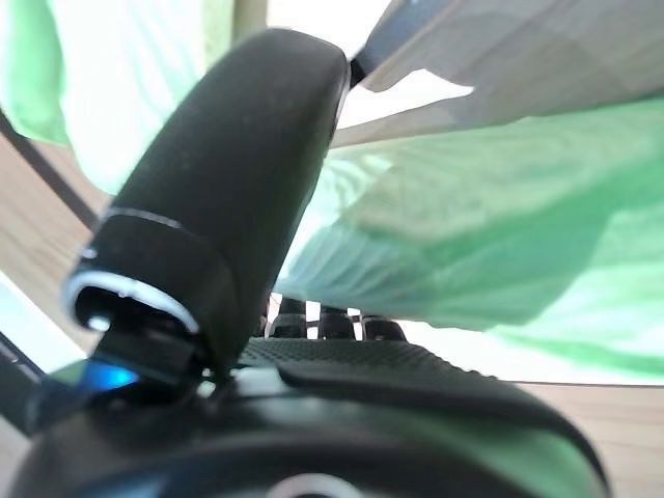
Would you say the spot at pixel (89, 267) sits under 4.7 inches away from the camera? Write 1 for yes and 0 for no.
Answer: 1
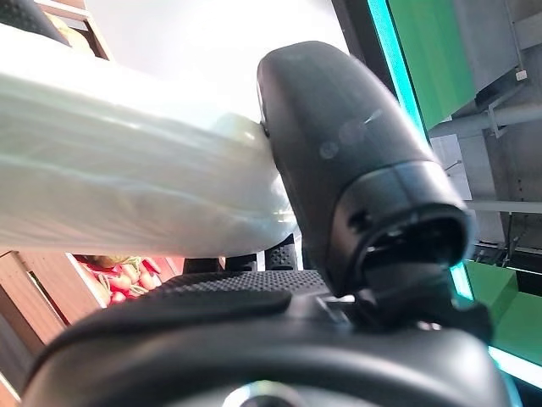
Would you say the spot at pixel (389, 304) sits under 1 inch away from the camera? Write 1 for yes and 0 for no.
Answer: 0
